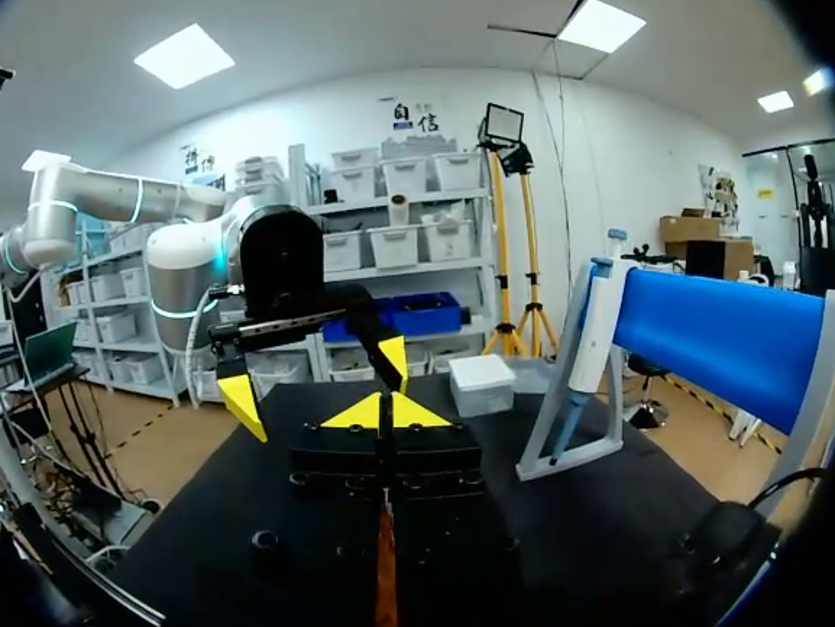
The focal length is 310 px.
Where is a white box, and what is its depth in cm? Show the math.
Pixel: (392, 242)
Opposite edges: (372, 248), (417, 245)
Size in the image = sqrt((417 - 372)**2 + (248 - 245)**2) = 45 px
True size ~ 25.6 cm
Depth = focal length * true size / size in the image = 310 * 25.6 / 45 = 176.4 cm
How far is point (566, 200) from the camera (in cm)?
221.6
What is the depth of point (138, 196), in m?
0.447
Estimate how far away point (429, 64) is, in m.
2.101
